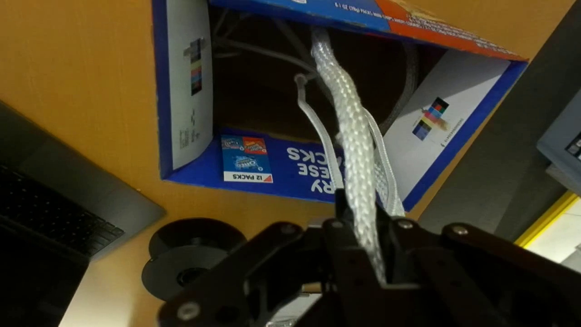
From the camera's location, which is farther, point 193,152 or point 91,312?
point 91,312

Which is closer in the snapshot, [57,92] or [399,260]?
[399,260]

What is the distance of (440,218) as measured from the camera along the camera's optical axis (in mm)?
2403

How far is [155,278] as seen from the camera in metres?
0.62

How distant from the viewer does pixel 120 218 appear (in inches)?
23.42

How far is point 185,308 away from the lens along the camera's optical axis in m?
0.09

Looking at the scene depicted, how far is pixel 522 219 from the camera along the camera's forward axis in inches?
100.75

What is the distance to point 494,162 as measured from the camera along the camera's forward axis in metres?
2.12

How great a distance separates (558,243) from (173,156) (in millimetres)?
3614

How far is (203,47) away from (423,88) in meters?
0.21

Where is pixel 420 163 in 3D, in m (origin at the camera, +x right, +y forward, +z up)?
(0.121, 0.313, 0.002)

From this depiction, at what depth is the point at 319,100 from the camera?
18.13 inches

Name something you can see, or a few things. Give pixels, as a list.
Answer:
- ropes [349, 113]

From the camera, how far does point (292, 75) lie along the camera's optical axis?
45.4 centimetres

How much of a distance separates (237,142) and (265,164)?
40 millimetres

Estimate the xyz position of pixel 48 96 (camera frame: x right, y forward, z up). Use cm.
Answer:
(-33.0, 45.3, 9.4)

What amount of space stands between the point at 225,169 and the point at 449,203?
2.34 m

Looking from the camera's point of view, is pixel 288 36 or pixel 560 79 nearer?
pixel 288 36
